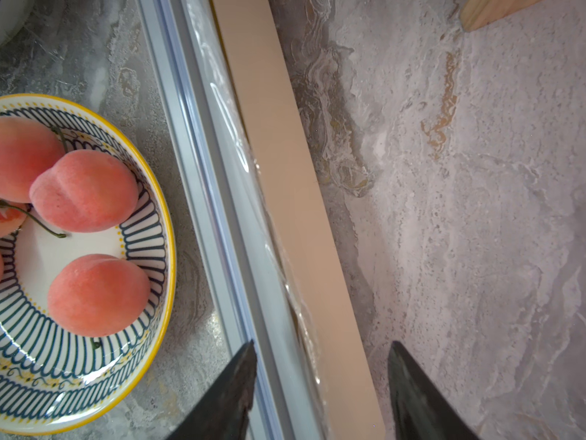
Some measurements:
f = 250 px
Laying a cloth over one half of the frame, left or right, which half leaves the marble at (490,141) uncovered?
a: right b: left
b
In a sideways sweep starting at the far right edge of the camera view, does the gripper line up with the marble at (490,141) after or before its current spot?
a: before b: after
a
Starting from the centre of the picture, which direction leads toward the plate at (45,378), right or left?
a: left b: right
a
